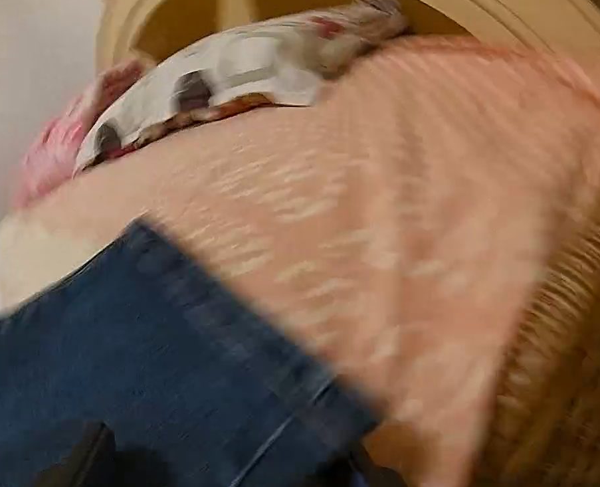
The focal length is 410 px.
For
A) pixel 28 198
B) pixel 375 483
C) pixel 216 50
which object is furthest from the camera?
pixel 28 198

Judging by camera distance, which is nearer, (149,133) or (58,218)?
(58,218)

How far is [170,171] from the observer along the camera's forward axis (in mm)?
350

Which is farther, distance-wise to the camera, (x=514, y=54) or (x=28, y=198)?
(x=28, y=198)

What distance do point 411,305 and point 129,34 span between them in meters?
1.374

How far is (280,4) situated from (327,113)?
1.923 ft

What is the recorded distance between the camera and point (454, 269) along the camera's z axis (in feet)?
0.466

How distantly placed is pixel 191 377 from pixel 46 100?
251.2 cm

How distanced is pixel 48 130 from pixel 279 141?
106.8cm

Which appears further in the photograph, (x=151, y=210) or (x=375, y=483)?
(x=151, y=210)

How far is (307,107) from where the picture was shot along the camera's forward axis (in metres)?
0.380

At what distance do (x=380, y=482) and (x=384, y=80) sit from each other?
0.387 meters

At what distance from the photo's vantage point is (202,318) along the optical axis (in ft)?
0.474

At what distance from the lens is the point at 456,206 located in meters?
0.172

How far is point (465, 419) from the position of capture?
0.313 feet

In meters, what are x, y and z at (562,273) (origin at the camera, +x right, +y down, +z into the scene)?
(0.087, 0.005, 0.113)

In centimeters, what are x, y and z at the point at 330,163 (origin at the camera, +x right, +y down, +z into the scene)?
(1.9, -4.8, 24.2)

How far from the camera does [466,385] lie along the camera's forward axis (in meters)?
0.103

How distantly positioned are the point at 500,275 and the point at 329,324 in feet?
0.208

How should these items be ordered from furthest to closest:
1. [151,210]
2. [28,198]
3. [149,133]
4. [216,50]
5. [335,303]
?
1. [28,198]
2. [149,133]
3. [216,50]
4. [151,210]
5. [335,303]

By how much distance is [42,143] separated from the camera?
1.031 meters

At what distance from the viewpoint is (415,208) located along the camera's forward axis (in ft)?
0.590

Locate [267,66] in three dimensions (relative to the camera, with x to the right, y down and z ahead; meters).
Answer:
(-0.028, -0.202, 0.433)
